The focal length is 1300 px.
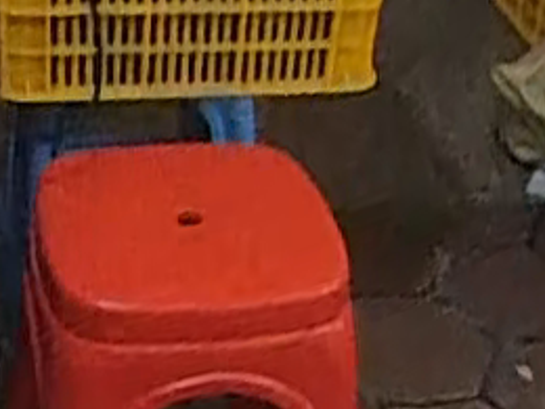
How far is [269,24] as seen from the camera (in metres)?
1.205

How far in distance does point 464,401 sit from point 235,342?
0.544 meters

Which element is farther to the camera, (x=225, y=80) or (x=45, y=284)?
(x=225, y=80)

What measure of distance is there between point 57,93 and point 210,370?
0.365 meters

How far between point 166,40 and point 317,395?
370mm

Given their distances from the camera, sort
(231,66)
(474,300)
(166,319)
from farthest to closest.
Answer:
(474,300) > (231,66) > (166,319)

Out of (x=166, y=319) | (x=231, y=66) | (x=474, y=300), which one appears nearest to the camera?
(x=166, y=319)

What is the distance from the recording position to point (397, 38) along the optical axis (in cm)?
228.5

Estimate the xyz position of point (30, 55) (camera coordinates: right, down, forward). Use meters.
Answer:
(-0.229, -0.141, 1.232)

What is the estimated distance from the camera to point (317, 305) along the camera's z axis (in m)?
1.060

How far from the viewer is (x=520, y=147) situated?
1.854 meters

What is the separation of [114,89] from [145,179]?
5.99 inches

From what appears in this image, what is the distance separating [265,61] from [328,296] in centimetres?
30.1

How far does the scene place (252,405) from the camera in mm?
1087

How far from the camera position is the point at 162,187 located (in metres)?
1.141

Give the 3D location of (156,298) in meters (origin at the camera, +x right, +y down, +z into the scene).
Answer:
(-0.092, 0.075, 1.033)

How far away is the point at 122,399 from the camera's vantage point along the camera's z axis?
3.427 ft

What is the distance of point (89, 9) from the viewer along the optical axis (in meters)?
1.207

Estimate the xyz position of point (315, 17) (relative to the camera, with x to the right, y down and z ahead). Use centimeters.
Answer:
(4.0, -17.4, 121.5)

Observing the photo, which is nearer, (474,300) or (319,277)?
(319,277)

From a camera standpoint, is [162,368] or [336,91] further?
[336,91]

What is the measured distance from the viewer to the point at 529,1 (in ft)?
7.887
